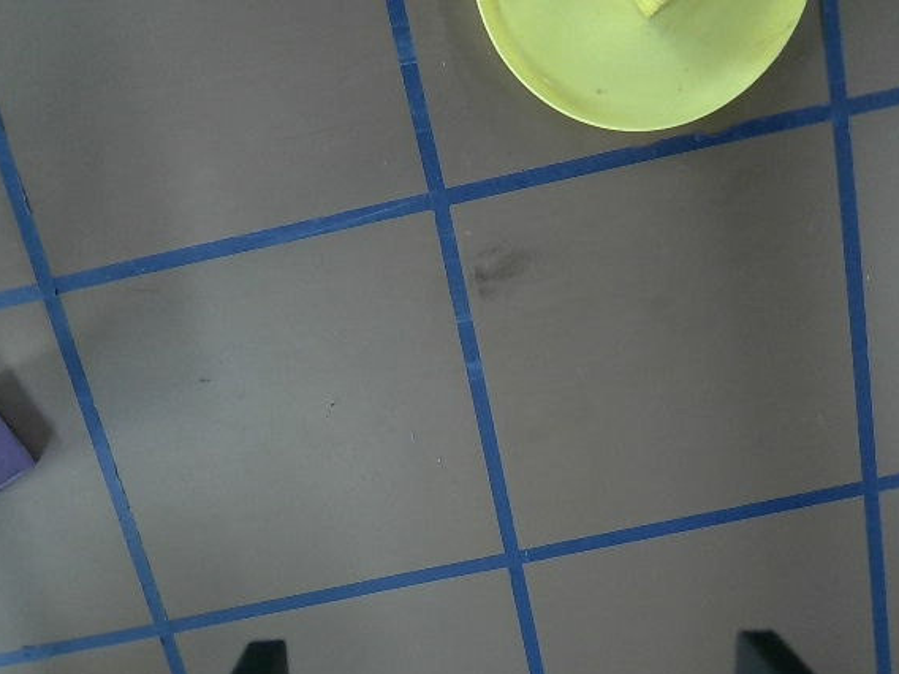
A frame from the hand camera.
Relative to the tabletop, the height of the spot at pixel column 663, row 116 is 1.5 centimetres.
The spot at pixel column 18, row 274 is 0.0 centimetres above the tabletop.
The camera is 44.6 centimetres above the tabletop.
